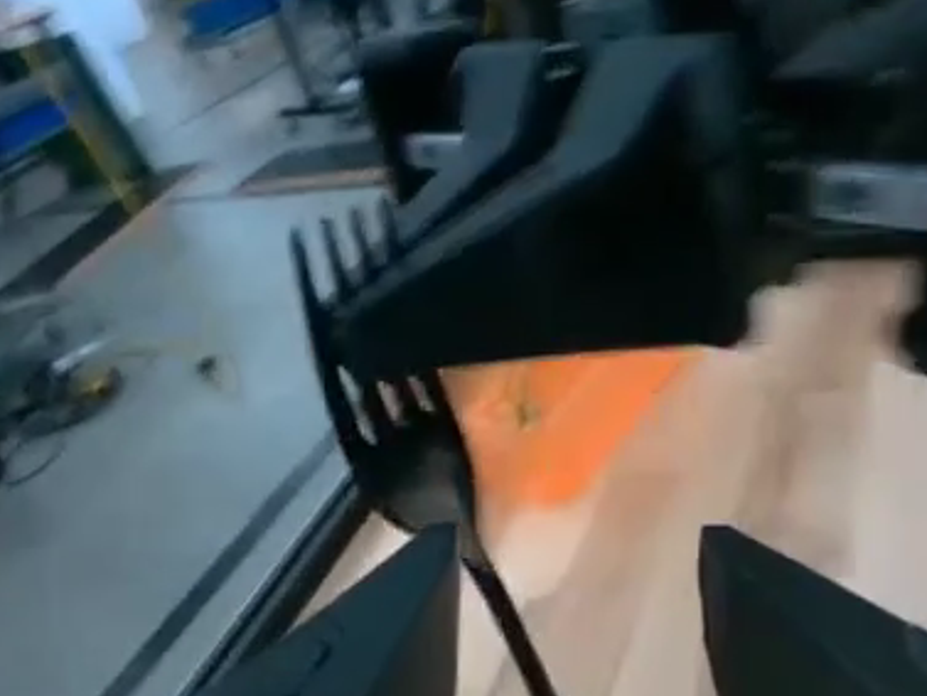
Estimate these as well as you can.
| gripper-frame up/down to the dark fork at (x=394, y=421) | Up by 4mm |
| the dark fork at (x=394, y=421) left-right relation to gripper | Left |
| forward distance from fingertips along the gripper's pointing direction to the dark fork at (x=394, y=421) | 42mm |
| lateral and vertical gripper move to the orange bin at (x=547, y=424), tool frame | Right by 9mm; down by 89mm |
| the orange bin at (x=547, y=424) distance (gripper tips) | 305mm |
